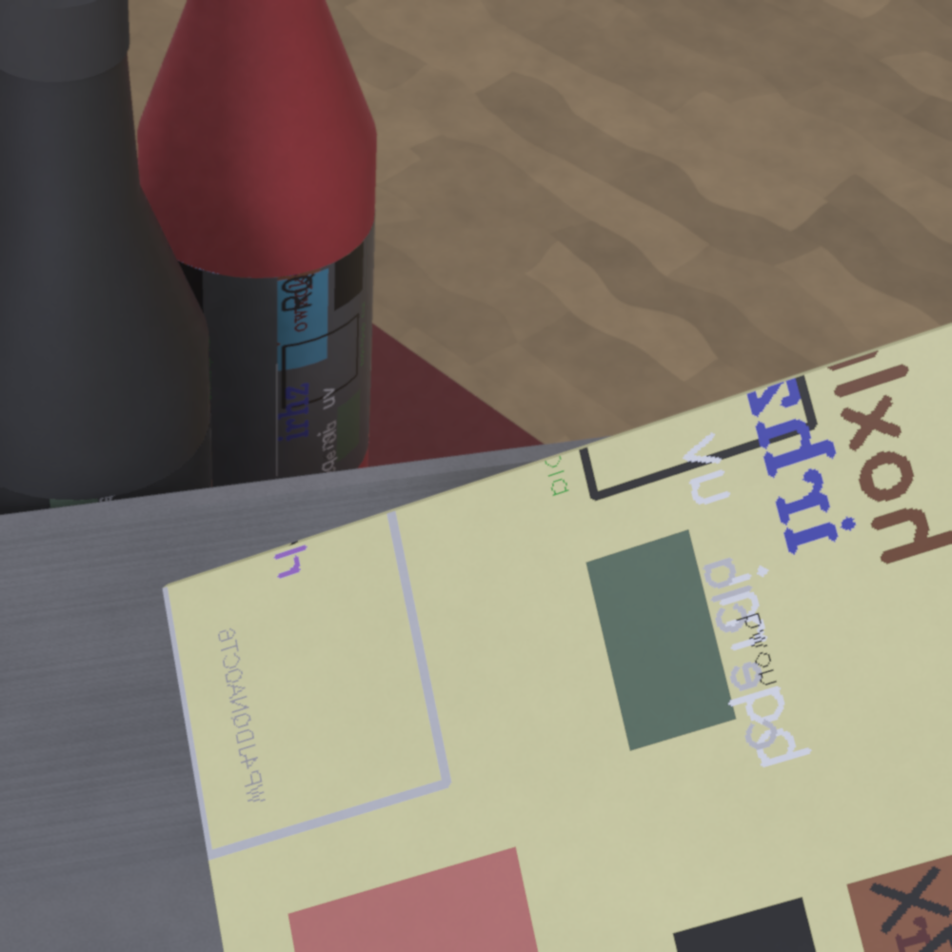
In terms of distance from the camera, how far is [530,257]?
89.04 inches

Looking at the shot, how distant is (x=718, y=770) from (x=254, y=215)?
267 millimetres

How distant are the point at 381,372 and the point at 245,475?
127 mm

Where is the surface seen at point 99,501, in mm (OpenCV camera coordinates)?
(-84, 6, 600)

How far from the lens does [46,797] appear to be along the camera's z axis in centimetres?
63.8

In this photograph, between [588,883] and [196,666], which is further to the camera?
[196,666]

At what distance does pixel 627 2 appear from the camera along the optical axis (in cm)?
259.3

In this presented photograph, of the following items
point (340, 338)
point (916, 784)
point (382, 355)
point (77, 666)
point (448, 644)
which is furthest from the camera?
point (382, 355)

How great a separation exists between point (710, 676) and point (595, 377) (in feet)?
5.614

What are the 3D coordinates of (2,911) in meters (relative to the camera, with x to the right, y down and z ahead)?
(-0.115, 0.105, 0.652)

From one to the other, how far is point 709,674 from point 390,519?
6.4 centimetres

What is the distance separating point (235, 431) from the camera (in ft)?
2.288

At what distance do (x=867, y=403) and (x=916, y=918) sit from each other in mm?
84

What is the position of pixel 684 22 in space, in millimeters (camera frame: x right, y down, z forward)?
(200, -433, 2570)

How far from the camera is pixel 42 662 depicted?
610 millimetres

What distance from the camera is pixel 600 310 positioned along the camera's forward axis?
220.8 centimetres

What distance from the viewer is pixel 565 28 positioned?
2551 mm

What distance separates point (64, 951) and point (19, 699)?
2.71 inches

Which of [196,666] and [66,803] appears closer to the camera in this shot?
[196,666]

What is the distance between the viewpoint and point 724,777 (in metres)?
0.428

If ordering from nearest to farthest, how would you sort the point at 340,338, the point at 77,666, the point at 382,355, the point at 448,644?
the point at 448,644, the point at 77,666, the point at 340,338, the point at 382,355

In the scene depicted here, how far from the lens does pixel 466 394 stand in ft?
2.688

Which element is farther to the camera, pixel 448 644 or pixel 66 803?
pixel 66 803
